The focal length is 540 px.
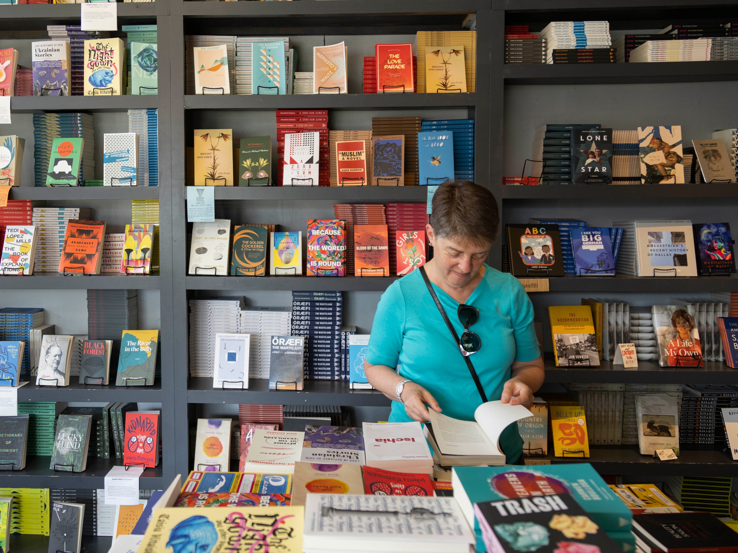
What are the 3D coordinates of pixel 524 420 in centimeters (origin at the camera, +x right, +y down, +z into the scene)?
(80, 74, 276)

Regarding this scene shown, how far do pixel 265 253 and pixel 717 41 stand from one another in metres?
2.55

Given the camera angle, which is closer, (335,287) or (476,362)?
(476,362)

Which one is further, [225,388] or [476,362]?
[225,388]

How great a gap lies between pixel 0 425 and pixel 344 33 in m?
2.91

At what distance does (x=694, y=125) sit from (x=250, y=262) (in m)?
2.60

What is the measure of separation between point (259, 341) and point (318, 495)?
2.06 metres

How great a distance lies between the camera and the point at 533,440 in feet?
8.91

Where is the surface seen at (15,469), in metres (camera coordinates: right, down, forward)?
(-1.92, 1.05, 2.89)

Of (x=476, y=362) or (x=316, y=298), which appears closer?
(x=476, y=362)

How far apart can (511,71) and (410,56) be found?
1.73 feet

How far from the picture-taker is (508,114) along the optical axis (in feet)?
10.00

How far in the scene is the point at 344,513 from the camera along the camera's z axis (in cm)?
98

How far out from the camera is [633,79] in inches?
113

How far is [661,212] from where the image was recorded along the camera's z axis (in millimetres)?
3061

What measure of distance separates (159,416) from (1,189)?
146cm

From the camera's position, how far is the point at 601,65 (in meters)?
2.64

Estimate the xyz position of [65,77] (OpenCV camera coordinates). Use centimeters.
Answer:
(-163, -107, 287)

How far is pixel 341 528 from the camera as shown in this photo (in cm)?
93

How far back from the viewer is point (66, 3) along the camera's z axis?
275 centimetres

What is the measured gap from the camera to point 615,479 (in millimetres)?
2907
